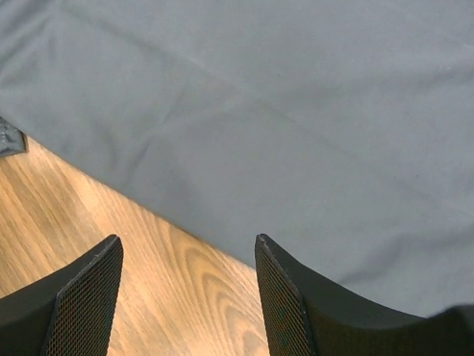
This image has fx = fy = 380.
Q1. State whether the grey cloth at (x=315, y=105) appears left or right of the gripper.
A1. right

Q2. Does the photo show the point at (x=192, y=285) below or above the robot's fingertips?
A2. below

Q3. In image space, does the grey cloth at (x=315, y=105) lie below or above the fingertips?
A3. above

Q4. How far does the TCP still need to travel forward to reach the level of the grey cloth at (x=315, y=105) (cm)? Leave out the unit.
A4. 12.7

